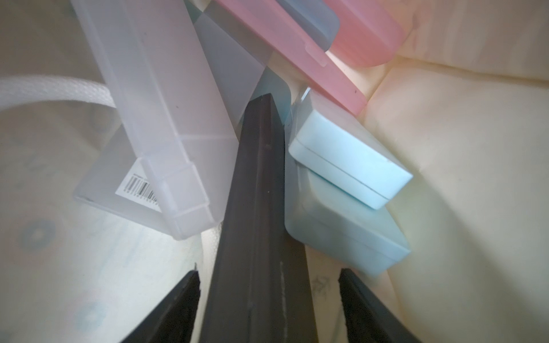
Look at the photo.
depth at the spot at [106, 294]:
117 mm
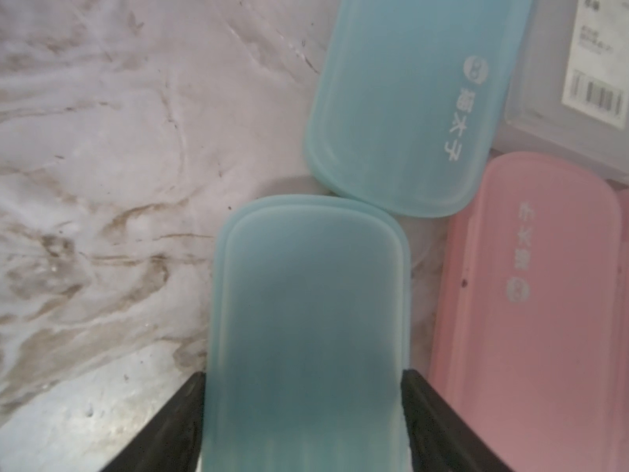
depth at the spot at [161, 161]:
103 mm
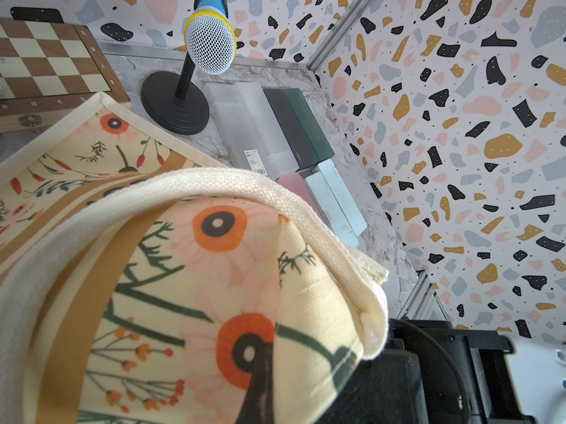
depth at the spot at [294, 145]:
554 mm
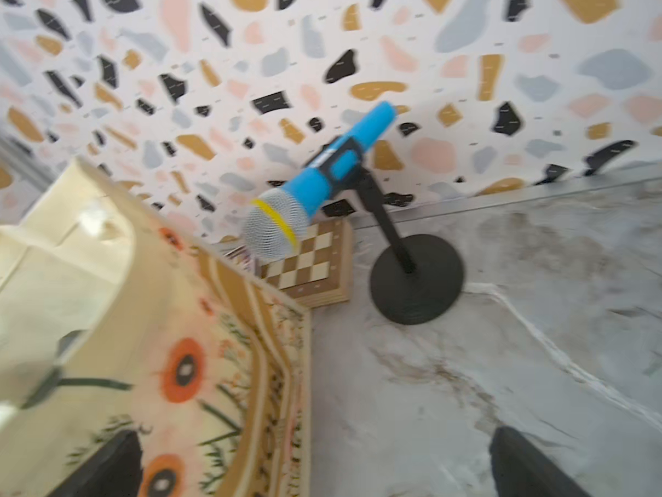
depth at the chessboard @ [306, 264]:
513 mm
